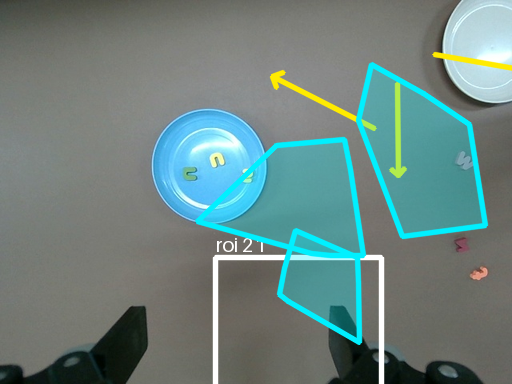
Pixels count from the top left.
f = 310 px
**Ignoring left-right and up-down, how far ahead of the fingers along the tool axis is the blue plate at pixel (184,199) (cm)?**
about 39 cm

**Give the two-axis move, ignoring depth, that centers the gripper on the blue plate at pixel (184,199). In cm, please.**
left by 12 cm, then up by 2 cm

